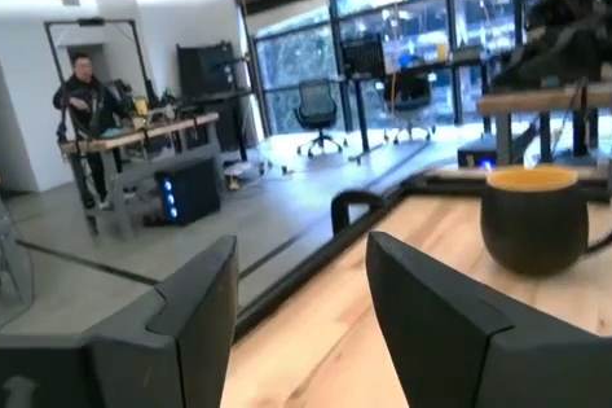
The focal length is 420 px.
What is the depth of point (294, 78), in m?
5.098
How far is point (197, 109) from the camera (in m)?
3.592
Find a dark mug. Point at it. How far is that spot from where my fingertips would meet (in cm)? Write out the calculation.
Where the fingertips would meet: at (300, 252), depth ≈ 11.0 cm
Dark mug: at (535, 202), depth ≈ 42.8 cm
Forward = object depth - fingertip depth = 42.8 - 11.0 = 31.8 cm
Right of the fingertips ≈ 27.1 cm
Down from the fingertips ≈ 0.5 cm
Distance = sqrt(forward^2 + right^2 + down^2) = sqrt(31.8^2 + 27.1^2 + 0.5^2) = 41.8 cm
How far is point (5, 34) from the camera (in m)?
4.315
